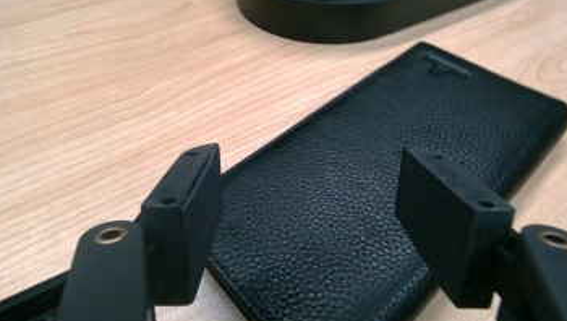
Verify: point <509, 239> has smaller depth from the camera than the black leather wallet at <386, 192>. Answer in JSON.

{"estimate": true}

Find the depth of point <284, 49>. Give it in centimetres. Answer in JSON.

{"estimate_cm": 24.7}

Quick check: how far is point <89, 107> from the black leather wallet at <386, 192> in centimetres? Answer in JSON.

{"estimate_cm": 17.2}

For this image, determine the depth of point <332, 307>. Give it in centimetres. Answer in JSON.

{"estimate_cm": 12.2}

